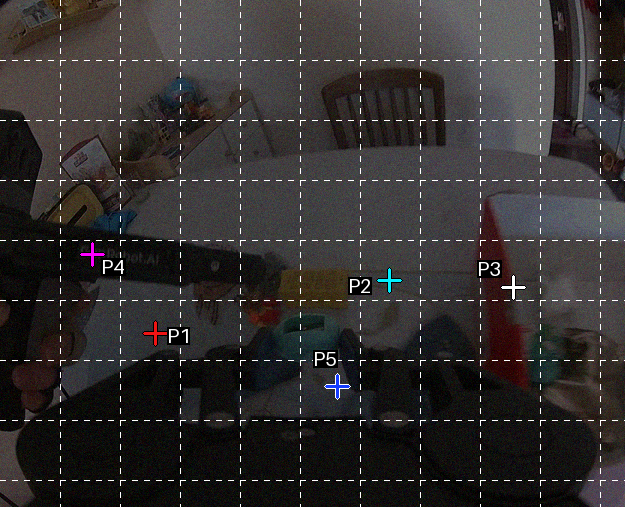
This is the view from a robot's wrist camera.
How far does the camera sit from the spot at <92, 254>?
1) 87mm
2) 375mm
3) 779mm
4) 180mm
1) 87mm
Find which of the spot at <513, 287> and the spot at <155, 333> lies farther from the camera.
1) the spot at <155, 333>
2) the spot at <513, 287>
1) the spot at <155, 333>
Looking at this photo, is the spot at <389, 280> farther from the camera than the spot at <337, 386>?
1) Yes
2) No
1) Yes
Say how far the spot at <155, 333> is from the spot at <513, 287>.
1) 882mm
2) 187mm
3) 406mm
3) 406mm
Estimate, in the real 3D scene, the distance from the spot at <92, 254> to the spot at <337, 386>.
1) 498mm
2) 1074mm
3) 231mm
3) 231mm
